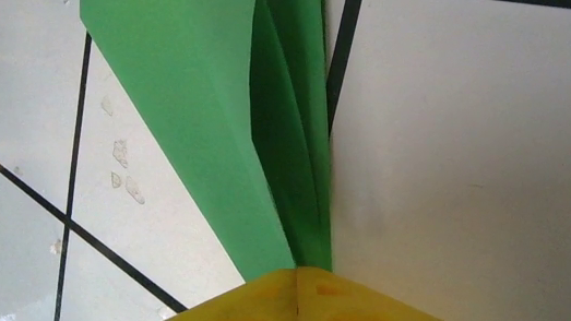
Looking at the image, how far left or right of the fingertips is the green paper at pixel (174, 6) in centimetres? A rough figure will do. 3 centimetres left
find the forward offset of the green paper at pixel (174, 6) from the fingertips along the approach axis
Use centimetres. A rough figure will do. 5 centimetres
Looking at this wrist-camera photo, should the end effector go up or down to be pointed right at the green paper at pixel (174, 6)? Up
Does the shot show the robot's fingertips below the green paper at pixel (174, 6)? Yes
